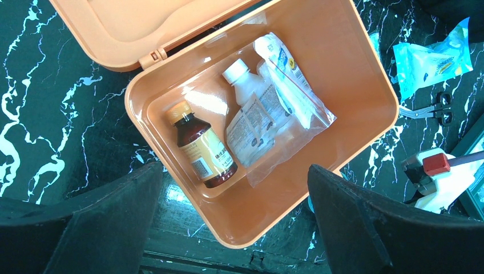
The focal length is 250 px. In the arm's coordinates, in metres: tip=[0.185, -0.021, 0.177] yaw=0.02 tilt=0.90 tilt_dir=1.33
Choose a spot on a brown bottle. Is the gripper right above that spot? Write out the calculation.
Brown bottle: at (202, 150)
Spot straight below the gripper: (200, 153)
Error right in the image ≈ 0.002 m
Error up in the image ≈ 0.003 m
Image right, in the arm's axes = (cos(yaw), sin(yaw)) = (cos(0.02), sin(0.02)) = (1.000, 0.020)
Image up, in the arm's axes = (-sin(yaw), cos(yaw)) = (-0.020, 1.000)
Move = error right * image right + error up * image up = 0.002 * (1.000, 0.020) + 0.003 * (-0.020, 1.000) = (0.002, 0.003) m
Target = tip + move = (0.185, -0.021) + (0.002, 0.003) = (0.187, -0.018) m
Length of the move = sqrt(0.002^2 + 0.003^2) = 0.004 m
Lined up (within 0.02 m)? 0.004 < 0.02, so yes
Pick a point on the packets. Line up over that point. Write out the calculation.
Packets: at (257, 122)
Spot straight below the gripper: (200, 153)
Error right in the image ≈ 0.062 m
Error up in the image ≈ 0.034 m
Image right, in the arm's axes = (cos(yaw), sin(yaw)) = (cos(0.02), sin(0.02)) = (1.000, 0.020)
Image up, in the arm's axes = (-sin(yaw), cos(yaw)) = (-0.020, 1.000)
Move = error right * image right + error up * image up = 0.062 * (1.000, 0.020) + 0.034 * (-0.020, 1.000) = (0.061, 0.035) m
Target = tip + move = (0.185, -0.021) + (0.061, 0.035) = (0.246, 0.014) m
Length of the move = sqrt(0.061^2 + 0.035^2) = 0.070 m
Lined up before moving (within 0.02 m)? 0.070 >= 0.02, so no
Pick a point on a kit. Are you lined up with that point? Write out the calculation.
Kit: at (365, 75)
Spot straight below the gripper: (200, 153)
Error right in the image ≈ 0.159 m
Error up in the image ≈ 0.083 m
Image right, in the arm's axes = (cos(yaw), sin(yaw)) = (cos(0.02), sin(0.02)) = (1.000, 0.020)
Image up, in the arm's axes = (-sin(yaw), cos(yaw)) = (-0.020, 1.000)
Move = error right * image right + error up * image up = 0.159 * (1.000, 0.020) + 0.083 * (-0.020, 1.000) = (0.157, 0.086) m
Target = tip + move = (0.185, -0.021) + (0.157, 0.086) = (0.342, 0.065) m
Length of the move = sqrt(0.157^2 + 0.086^2) = 0.179 m
Lined up (within 0.02 m)? 0.179 >= 0.02, so no
